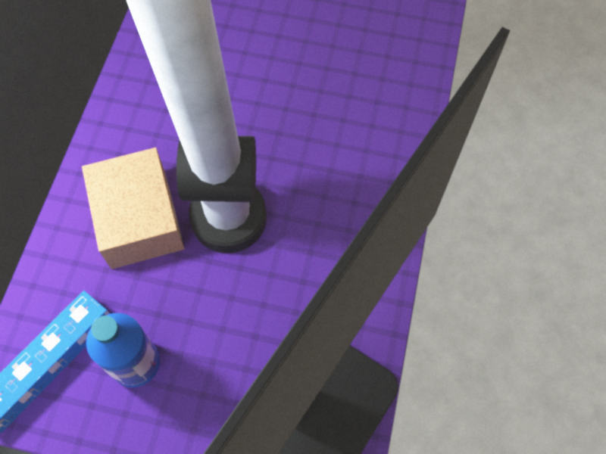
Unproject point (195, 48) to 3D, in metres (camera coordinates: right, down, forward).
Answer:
(-0.093, -0.153, 0.599)

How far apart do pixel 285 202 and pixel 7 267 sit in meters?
0.832

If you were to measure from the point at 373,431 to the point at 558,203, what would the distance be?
4.262ft

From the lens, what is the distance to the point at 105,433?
0.927 metres

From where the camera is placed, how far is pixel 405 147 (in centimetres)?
111.2

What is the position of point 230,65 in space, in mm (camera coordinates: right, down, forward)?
(-122, -273, 1178)

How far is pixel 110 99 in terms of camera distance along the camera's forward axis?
3.770ft

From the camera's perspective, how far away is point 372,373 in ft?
3.124

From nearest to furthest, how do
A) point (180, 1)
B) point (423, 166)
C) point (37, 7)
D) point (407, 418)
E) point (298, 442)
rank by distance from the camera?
point (180, 1) < point (423, 166) < point (298, 442) < point (37, 7) < point (407, 418)

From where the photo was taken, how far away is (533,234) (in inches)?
77.14

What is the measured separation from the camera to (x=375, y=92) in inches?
45.53

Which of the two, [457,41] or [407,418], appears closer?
[457,41]

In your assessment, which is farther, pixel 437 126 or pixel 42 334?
pixel 42 334

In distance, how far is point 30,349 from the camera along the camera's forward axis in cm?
93.5

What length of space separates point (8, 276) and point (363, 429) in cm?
102.2

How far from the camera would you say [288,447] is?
911mm

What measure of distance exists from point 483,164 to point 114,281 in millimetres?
1338

